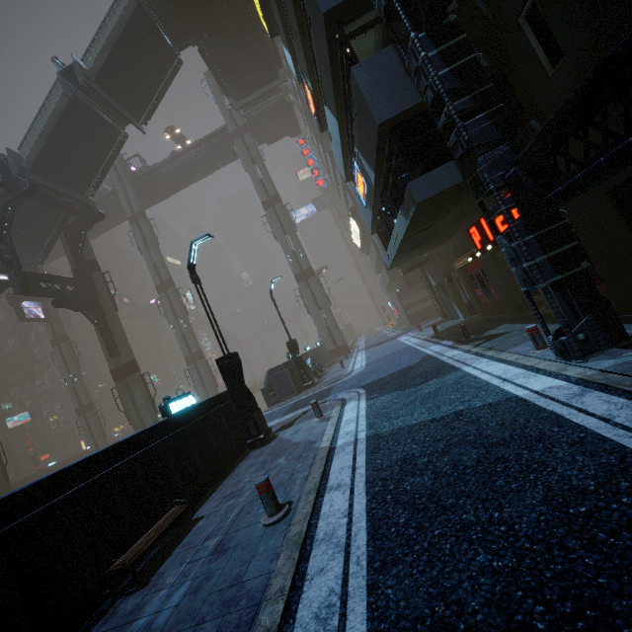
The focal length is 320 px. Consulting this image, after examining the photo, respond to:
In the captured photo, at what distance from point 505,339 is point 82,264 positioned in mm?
29683

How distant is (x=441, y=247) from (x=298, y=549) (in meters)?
15.2

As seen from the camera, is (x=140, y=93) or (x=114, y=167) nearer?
(x=140, y=93)

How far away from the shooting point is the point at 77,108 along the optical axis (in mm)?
21125

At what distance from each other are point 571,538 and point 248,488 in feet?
18.8

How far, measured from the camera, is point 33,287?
20.5m

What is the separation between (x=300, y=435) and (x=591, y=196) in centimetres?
868

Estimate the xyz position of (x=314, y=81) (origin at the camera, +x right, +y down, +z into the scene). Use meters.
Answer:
(-0.06, -9.67, 13.03)

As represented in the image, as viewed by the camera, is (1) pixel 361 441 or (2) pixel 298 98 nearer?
(1) pixel 361 441

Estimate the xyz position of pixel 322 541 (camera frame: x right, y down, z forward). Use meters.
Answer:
(0.08, 2.69, 3.77)

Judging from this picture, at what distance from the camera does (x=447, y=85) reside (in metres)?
5.81

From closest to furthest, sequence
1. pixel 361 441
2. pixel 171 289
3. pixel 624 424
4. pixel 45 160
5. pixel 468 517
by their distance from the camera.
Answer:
pixel 468 517 < pixel 624 424 < pixel 361 441 < pixel 45 160 < pixel 171 289

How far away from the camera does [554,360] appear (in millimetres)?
5957

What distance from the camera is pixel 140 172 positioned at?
129ft

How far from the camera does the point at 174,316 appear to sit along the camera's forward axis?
3641cm

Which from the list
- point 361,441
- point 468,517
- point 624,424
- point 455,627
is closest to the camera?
point 455,627

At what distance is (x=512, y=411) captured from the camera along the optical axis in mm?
4840

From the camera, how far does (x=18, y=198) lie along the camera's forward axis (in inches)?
794

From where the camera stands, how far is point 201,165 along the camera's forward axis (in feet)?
133

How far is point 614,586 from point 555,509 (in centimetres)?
79

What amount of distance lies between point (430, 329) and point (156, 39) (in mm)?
27457

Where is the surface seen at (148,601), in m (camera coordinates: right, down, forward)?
(-2.18, 3.72, 4.11)

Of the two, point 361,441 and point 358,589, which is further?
point 361,441
